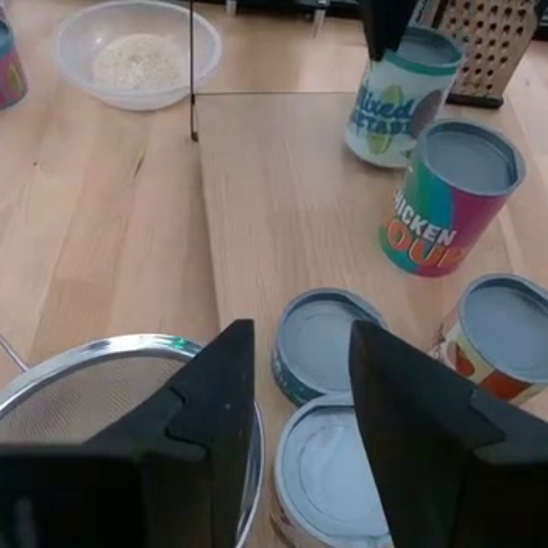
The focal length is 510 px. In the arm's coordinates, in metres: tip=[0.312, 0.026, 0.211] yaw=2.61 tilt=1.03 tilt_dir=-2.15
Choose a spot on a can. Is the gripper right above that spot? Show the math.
Can: pixel (466, 174)
Where the gripper would land: (241, 545)
Offset right in the image ≈ 0.125 m
Offset up in the image ≈ 0.182 m
Image right, in the arm's axes = (cos(yaw), sin(yaw)) = (cos(2.61), sin(2.61)) = (-0.862, 0.507)
Image up, in the arm's axes = (-sin(yaw), cos(yaw)) = (-0.507, -0.862)
Move = offset right * image right + offset up * image up = 0.125 * (-0.862, 0.507) + 0.182 * (-0.507, -0.862) = (-0.200, -0.094) m
Target = tip + move = (0.312, 0.026) + (-0.200, -0.094) = (0.112, -0.068) m
Distance to move = sqrt((-0.200)^2 + (-0.094)^2) = 0.221 m
Lined up (within 0.02 m)? 0.221 >= 0.02, so no
